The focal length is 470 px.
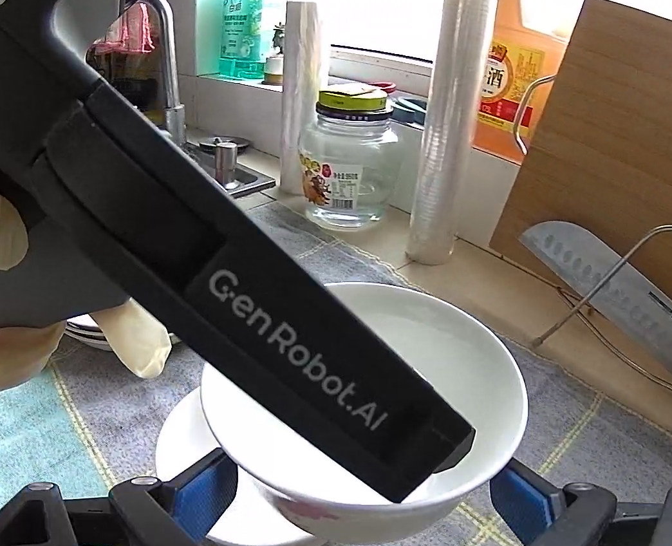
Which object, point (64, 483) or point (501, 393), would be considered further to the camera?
point (64, 483)

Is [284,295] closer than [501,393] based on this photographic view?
Yes

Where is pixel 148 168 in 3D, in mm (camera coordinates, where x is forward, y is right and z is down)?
(59, -25, -14)

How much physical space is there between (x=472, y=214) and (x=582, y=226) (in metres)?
0.174

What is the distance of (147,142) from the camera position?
0.194 ft

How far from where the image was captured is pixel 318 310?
6.4 cm

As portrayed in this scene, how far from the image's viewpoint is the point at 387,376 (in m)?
0.066

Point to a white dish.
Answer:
(186, 452)

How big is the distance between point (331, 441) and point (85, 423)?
27.6cm

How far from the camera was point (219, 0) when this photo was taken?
76.4cm

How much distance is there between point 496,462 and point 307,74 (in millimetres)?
508

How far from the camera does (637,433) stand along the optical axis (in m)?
0.287

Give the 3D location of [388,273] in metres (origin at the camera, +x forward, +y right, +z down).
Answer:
(0.441, 0.048, 0.000)

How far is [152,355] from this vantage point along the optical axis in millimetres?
127

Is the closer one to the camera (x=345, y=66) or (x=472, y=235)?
(x=472, y=235)

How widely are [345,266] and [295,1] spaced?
0.312m

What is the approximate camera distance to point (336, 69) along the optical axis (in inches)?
28.74

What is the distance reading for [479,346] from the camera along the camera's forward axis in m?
0.154
